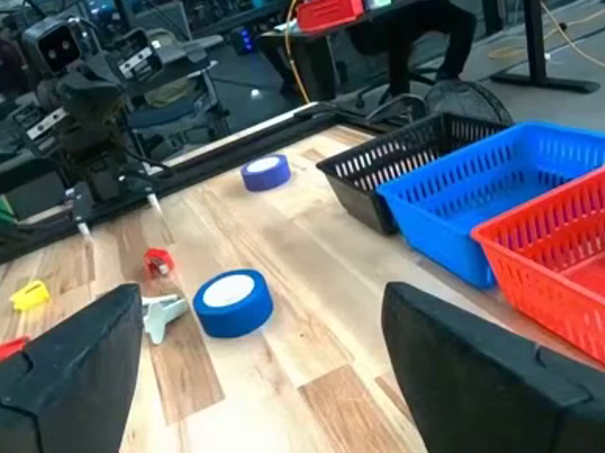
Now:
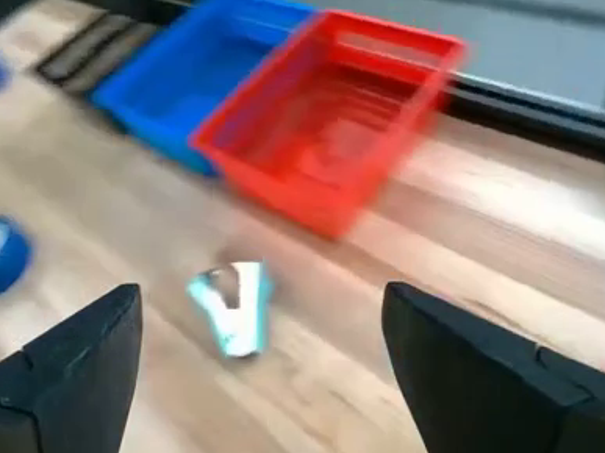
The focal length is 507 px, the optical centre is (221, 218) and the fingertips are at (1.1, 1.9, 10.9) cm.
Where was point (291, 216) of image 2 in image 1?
[580, 346]
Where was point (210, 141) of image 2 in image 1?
[494, 238]
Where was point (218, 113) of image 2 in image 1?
[509, 214]
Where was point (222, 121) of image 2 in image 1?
[513, 223]
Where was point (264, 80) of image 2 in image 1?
[572, 196]
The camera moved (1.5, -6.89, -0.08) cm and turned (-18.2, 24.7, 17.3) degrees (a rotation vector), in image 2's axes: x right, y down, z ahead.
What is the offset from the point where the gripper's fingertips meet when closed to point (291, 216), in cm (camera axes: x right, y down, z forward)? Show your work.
In image 1: (580, 346)
Lens distortion: small
Without the rotation = (580, 346) rotated by (18.2, -24.7, -17.3) degrees = (312, 111)
Parallax in y = 111 - 216 = -105 px
Pixels from centre = 111 - 218 = -107 px
Depth = (focal length * move down - pixels from centre * move ahead) / parallax = (507 * (-6.89) - (-107) * (-0.08)) / (-105) = (-3493.23 - 8.56) / (-105) = -3501.79 / (-105) = 33.4 cm
Right of the camera = (x - centre x) * depth / focal length = (291 - 221) * 33.4 / 507 = 4.6 cm
Down from the camera = (y - centre y) * depth / focal length = (216 - 218) * 33.4 / 507 = -0.1 cm
Offset = (right, down, depth) - fingertips = (4.6, -0.1, 33.4) - (1.1, 1.9, 10.9) = (3.5, -2.0, 22.5) cm
Between the fingers? no
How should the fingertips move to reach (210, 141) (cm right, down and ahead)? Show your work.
In image 1: (494, 238)
Lens distortion: small
Without the rotation = (494, 238) rotated by (18.2, -24.7, -17.3) degrees = (232, 34)
Parallax in y = 34 - 141 = -107 px
Pixels from centre = 34 - 218 = -184 px
Depth = (focal length * move down - pixels from centre * move ahead) / parallax = (507 * (-6.89) - (-184) * (-0.08)) / (-107) = (-3493.23 - 14.72) / (-107) = -3507.95 / (-107) = 32.8 cm
Right of the camera = (x - centre x) * depth / focal length = (210 - 221) * 32.8 / 507 = -0.7 cm
Down from the camera = (y - centre y) * depth / focal length = (141 - 218) * 32.8 / 507 = -5.0 cm
Offset = (right, down, depth) - fingertips = (-0.7, -5.0, 32.8) - (1.1, 1.9, 10.9) = (-1.8, -6.9, 21.9) cm
Between the fingers? no
